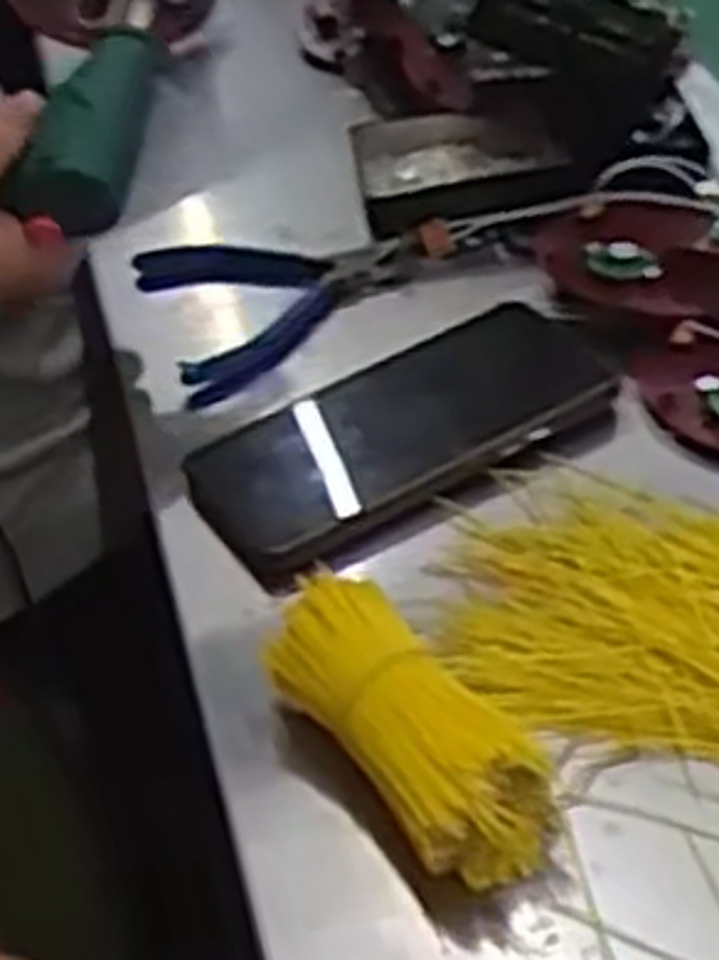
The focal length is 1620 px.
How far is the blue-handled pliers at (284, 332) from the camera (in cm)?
76.7
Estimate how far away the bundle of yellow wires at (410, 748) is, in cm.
50.5
